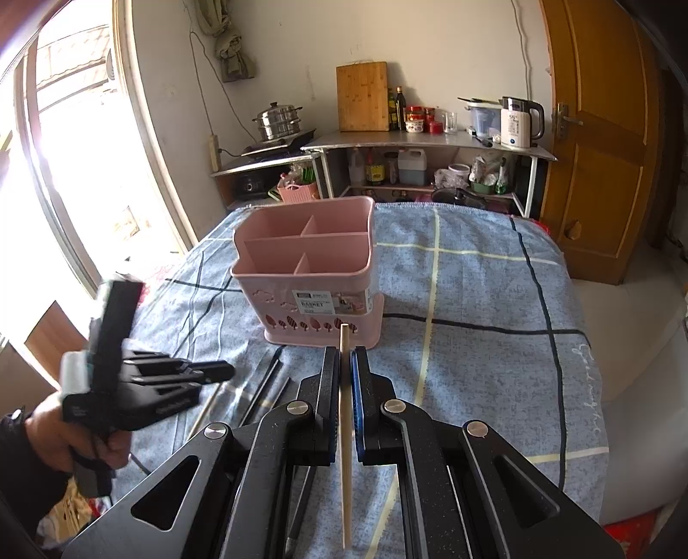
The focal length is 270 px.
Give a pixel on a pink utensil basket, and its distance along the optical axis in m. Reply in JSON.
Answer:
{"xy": [308, 275], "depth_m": 0.237}

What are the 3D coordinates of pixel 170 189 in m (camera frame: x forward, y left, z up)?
(1.196, 0.977, 0.563)

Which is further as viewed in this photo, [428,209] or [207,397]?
[428,209]

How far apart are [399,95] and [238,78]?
107.7cm

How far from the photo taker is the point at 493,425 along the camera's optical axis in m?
0.194

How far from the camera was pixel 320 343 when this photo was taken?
1.012 feet

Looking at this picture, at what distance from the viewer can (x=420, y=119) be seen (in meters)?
1.170

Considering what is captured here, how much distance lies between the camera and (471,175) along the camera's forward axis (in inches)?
48.93

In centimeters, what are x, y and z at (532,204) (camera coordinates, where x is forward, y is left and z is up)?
(102.3, -95.5, 42.5)

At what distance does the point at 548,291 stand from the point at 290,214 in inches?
14.51

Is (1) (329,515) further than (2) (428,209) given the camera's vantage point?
No

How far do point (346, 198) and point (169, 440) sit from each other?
1.157 feet

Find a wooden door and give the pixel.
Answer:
[602,129]

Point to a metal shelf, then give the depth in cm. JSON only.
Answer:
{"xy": [430, 144], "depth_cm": 97.1}

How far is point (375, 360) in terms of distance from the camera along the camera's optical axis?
0.916ft

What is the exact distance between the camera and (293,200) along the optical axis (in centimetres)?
136.9

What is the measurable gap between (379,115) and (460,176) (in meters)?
0.569

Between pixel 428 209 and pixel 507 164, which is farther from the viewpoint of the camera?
pixel 507 164

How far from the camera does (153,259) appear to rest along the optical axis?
2.230m

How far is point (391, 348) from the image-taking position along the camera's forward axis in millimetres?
289
